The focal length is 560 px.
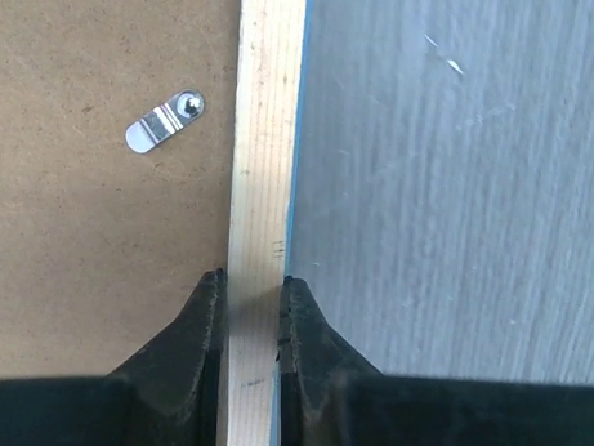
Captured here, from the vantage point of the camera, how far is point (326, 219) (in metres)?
0.192

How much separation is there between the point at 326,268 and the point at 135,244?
0.066 meters

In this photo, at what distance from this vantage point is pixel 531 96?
18.2 centimetres

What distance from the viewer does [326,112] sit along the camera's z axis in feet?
0.593

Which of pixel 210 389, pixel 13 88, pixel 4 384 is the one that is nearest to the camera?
pixel 4 384

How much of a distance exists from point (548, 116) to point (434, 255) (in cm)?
5.8

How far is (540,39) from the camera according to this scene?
0.580 ft

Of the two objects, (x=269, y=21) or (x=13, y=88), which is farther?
(x=13, y=88)

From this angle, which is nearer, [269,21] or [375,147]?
[269,21]

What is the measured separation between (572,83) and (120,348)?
0.175 m

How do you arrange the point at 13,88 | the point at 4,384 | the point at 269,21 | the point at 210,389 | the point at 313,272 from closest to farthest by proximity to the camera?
the point at 4,384
the point at 210,389
the point at 269,21
the point at 13,88
the point at 313,272

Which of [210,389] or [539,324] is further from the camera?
[539,324]

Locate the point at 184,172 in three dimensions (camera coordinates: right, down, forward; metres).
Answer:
(-0.036, -0.016, 0.175)

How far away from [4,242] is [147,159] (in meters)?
0.059

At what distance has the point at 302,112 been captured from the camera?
7.10 inches

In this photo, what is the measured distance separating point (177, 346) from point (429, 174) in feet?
0.396

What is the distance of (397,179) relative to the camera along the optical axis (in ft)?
0.619

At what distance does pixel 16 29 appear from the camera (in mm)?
162

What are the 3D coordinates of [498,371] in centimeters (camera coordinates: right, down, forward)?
(7.5, 5.6, 21.2)

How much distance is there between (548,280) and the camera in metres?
0.202

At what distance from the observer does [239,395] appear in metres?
0.163

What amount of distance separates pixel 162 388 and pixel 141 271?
0.116 meters

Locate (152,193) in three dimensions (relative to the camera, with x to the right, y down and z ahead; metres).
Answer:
(-0.047, -0.009, 0.178)
